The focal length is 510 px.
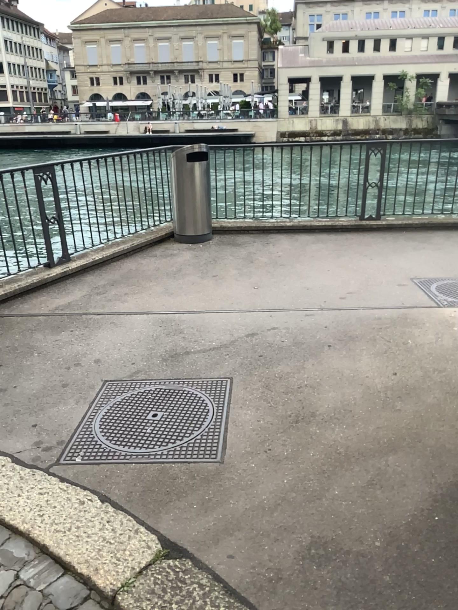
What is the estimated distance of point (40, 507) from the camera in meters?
2.21

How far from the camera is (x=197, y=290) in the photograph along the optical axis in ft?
15.6

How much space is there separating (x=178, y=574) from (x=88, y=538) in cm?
43

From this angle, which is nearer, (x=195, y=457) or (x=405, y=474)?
(x=405, y=474)

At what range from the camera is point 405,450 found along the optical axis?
2.41 meters

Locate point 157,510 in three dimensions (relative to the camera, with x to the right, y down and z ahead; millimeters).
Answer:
(-302, 906, 2160)

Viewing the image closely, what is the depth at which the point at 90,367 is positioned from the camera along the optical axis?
11.3ft

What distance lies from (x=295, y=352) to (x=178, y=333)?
0.94 meters

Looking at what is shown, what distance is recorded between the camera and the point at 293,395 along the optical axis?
117 inches

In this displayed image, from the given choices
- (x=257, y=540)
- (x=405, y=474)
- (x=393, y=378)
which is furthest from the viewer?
(x=393, y=378)

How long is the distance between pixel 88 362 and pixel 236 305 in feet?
4.57

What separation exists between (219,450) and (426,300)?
250 cm

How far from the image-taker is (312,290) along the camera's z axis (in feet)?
15.1

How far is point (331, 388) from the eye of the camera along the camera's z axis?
3.01m

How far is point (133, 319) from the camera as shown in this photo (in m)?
4.16

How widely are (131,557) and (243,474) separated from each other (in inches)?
24.9

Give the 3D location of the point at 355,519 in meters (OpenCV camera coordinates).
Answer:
(0.51, 0.89, 2.03)

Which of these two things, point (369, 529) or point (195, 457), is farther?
point (195, 457)

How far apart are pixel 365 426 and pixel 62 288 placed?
3.34 metres

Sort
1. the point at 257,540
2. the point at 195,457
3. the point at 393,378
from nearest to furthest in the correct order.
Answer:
the point at 257,540 < the point at 195,457 < the point at 393,378

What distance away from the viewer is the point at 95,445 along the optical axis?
262 centimetres

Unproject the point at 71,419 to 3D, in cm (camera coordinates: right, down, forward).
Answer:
(-89, 69, 288)
